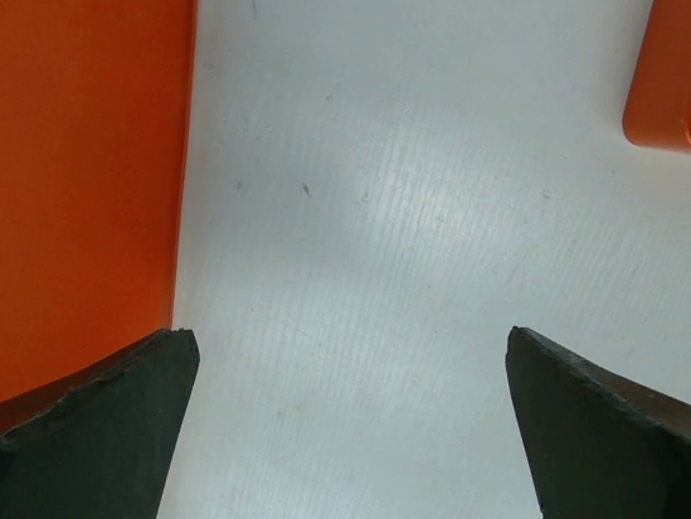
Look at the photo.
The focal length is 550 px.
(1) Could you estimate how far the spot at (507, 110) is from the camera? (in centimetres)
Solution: 28.7 centimetres or so.
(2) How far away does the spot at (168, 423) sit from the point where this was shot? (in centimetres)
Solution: About 13.1 centimetres.
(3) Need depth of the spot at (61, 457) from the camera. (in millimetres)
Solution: Maybe 84 millimetres.
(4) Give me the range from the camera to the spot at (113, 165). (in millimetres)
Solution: Roughly 270 millimetres from the viewpoint.
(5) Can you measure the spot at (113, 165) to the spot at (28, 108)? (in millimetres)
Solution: About 45 millimetres apart.
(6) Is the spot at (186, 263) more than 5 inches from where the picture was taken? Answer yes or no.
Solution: Yes
